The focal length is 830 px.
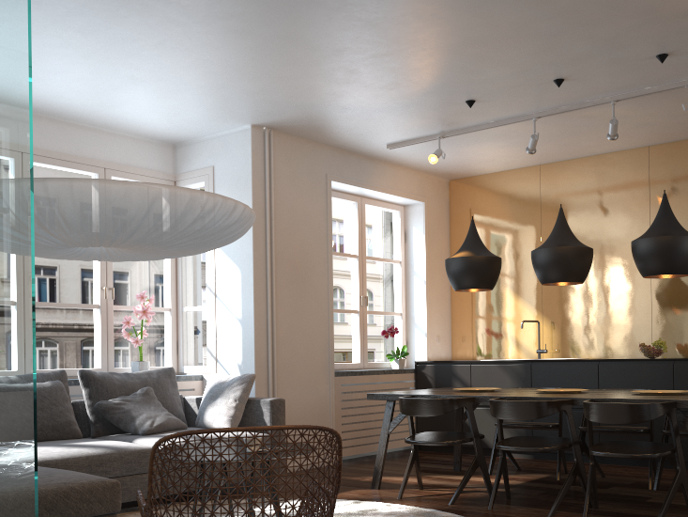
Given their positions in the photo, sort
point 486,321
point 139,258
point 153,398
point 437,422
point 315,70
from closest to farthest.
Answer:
point 139,258, point 315,70, point 153,398, point 437,422, point 486,321

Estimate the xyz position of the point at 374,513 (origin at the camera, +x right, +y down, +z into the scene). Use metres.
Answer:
(0.18, 1.50, 4.78)

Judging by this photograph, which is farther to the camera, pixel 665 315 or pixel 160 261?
pixel 160 261

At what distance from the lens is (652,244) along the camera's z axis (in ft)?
16.5

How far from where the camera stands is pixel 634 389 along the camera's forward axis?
6059 millimetres

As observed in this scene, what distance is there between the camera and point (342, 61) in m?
5.37

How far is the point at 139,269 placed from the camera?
179ft

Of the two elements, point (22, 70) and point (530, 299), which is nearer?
point (22, 70)

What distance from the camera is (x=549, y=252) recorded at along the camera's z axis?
17.9ft

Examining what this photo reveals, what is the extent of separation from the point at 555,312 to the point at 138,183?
5.49 m

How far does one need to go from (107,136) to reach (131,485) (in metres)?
3.10

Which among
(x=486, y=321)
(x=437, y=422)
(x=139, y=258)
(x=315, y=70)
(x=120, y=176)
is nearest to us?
(x=139, y=258)

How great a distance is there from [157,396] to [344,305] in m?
46.9

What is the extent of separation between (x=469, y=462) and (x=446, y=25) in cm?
383

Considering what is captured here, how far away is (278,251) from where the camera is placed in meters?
6.85

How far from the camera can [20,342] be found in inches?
83.1

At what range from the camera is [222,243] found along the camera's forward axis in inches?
160

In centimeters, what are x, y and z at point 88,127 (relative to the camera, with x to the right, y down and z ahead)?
(-200, -101, 672)

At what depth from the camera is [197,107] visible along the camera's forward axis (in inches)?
248

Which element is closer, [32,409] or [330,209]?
[32,409]

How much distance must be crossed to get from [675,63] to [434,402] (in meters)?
2.67

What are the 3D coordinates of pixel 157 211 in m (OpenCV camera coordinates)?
(-0.76, -0.18, 3.44)

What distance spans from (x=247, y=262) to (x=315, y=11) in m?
2.52
